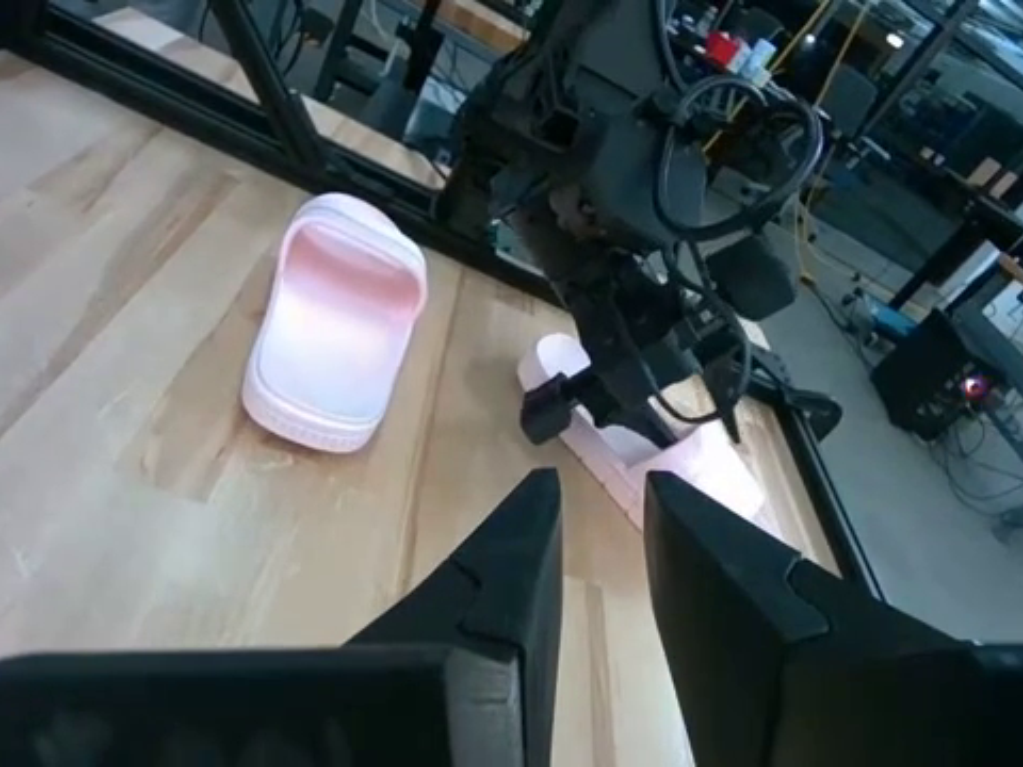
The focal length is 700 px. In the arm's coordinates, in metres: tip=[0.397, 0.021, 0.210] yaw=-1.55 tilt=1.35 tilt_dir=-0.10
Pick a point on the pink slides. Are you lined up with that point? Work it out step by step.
Pink slides: pixel (333, 320)
Spot straight below the gripper: below the image
Offset right in the image ≈ -0.063 m
Offset up in the image ≈ 0.297 m
Image right, in the arm's axes = (cos(yaw), sin(yaw)) = (cos(-1.55), sin(-1.55)) = (0.021, -1.000)
Image up, in the arm's axes = (-sin(yaw), cos(yaw)) = (1.000, 0.021)
Move = offset right × image right + offset up × image up = -0.063 × (0.021, -1.000) + 0.297 × (1.000, 0.021) = (0.296, 0.069) m
Target = tip + move = (0.397, 0.021) + (0.296, 0.069) = (0.693, 0.090) m
Length of the move = √(0.296² + 0.069²) = 0.304 m
Lined up (within 0.02 m)? 0.304 ≥ 0.02, so no
